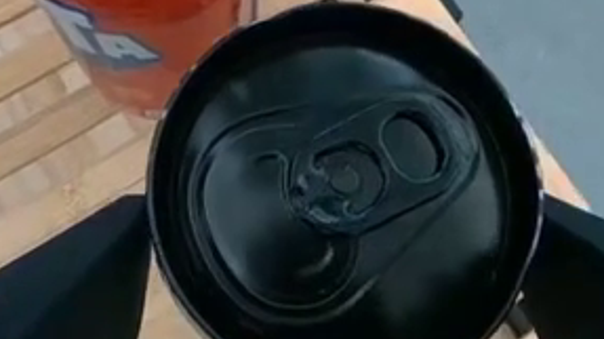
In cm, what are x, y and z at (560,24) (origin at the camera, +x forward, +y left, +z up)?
(131.4, -49.7, 28.0)

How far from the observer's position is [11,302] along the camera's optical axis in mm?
70

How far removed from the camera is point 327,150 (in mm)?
97

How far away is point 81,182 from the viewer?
247 mm

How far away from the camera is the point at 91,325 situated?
8.2 centimetres

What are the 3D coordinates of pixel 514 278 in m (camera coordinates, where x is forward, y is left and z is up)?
(0.094, -0.028, -0.014)

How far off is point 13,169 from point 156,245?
0.578ft

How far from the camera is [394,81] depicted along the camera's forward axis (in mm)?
102

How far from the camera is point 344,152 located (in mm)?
97

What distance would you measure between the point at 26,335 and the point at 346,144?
0.159ft

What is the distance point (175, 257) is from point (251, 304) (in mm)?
12

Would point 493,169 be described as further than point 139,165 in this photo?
No

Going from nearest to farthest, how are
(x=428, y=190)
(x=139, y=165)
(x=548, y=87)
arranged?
(x=428, y=190)
(x=139, y=165)
(x=548, y=87)

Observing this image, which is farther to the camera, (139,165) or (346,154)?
(139,165)

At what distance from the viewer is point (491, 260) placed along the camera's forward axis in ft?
0.32

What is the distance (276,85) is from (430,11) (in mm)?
184

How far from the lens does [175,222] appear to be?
97 mm

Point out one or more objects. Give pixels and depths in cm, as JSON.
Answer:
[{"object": "black can", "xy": [344, 192], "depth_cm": 9.5}]
